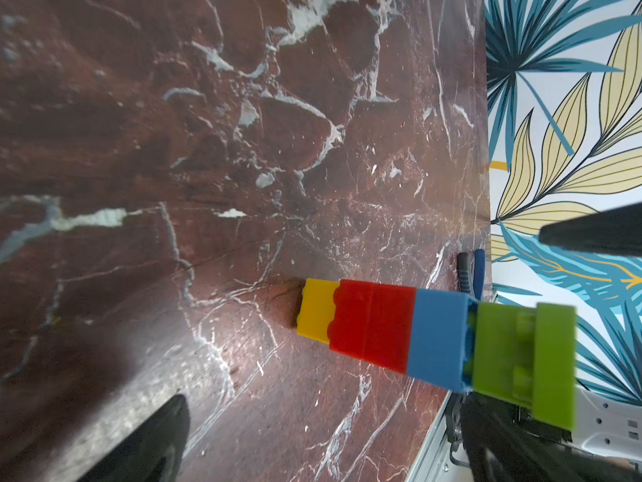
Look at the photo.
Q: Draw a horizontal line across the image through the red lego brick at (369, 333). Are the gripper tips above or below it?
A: below
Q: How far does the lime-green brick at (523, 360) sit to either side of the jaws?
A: 6.6 centimetres right
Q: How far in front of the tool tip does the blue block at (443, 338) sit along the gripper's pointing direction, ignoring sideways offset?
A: ~1.3 centimetres
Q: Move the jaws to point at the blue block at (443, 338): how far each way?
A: 4.2 centimetres right and 1.5 centimetres up
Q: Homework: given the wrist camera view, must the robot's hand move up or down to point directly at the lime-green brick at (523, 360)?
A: up
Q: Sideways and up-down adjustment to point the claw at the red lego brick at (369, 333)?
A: 1.8 centimetres right and 0.3 centimetres up
